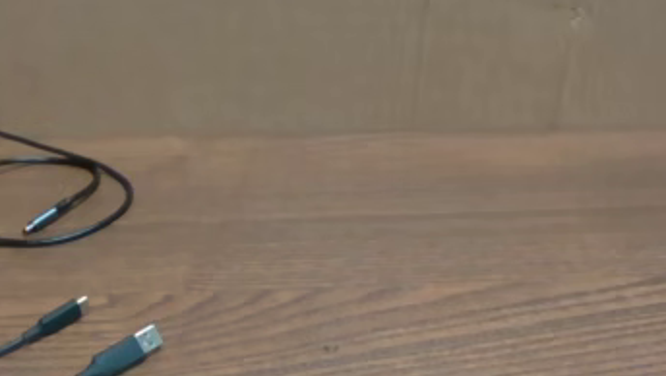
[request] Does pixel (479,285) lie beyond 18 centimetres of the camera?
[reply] Yes.
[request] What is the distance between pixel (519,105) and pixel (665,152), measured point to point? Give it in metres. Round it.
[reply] Around 0.14 metres.
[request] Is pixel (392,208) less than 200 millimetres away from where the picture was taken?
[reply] No.
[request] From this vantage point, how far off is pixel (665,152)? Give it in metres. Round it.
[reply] Around 0.61 metres.
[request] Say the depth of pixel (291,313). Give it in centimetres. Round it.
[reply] Around 38 centimetres.
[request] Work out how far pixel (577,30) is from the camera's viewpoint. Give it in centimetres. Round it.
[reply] Around 61 centimetres.
